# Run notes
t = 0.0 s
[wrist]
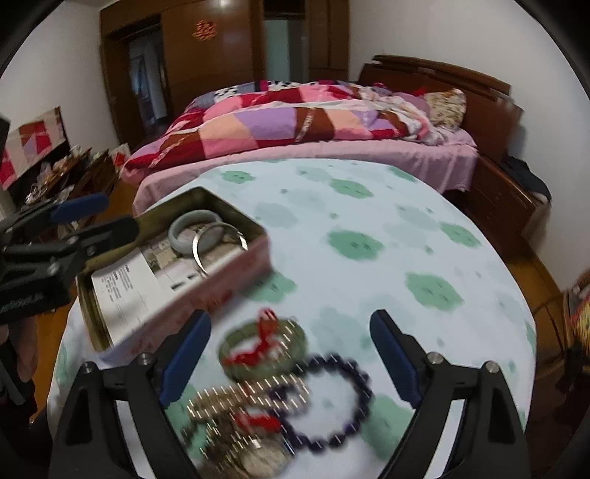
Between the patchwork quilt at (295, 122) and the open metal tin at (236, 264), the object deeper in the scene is the patchwork quilt.
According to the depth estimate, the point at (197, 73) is 211.5 centimeters from the camera.
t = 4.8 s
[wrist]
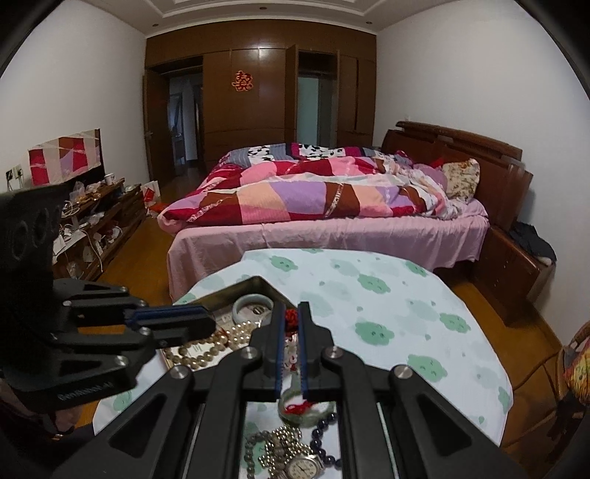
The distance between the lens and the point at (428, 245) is 105.6 centimeters.
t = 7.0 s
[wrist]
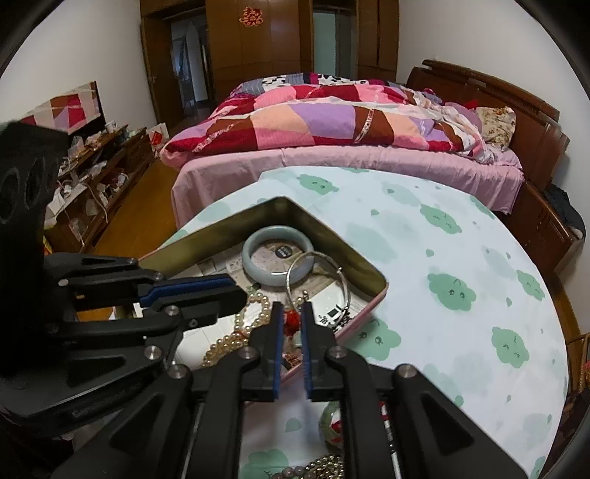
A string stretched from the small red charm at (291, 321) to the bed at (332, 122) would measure 79.4 centimeters.
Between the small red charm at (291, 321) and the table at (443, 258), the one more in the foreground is the small red charm.
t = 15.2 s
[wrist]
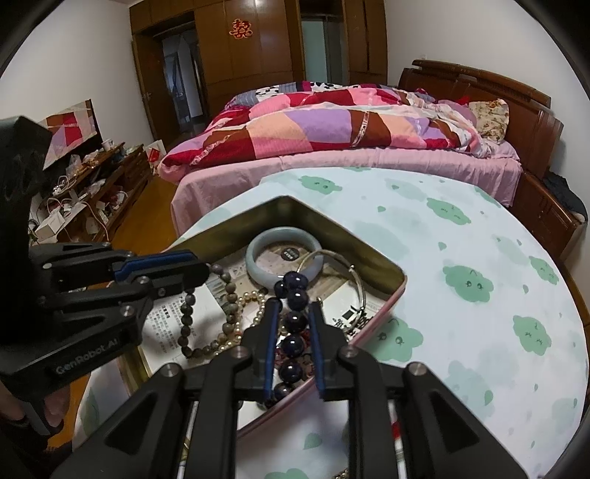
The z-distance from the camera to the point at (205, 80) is 222.4 centimeters.
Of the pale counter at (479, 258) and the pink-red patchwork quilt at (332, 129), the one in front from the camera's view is the pale counter.
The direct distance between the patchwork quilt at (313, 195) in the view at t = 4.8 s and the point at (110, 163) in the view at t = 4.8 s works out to 228.3 centimeters.
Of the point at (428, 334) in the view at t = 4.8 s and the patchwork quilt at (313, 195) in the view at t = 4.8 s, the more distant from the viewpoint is the patchwork quilt at (313, 195) in the view at t = 4.8 s.
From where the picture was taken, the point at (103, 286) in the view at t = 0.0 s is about 20.1 centimeters away.
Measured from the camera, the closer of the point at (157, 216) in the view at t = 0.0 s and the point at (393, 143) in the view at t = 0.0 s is the point at (157, 216) in the view at t = 0.0 s.
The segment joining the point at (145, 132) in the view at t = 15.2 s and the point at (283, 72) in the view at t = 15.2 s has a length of 200.0 centimeters.
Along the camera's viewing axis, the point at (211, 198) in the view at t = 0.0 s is 27.1 centimeters out.
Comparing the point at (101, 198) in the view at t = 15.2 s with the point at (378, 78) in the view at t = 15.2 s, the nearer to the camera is the point at (101, 198) in the view at t = 15.2 s.
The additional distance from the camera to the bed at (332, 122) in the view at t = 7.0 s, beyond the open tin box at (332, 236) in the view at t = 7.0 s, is 53.3 centimeters.
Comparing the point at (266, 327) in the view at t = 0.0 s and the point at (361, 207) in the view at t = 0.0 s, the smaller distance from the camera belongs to the point at (266, 327) in the view at t = 0.0 s.
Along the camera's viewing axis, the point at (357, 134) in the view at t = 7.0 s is 75.2 centimeters out.
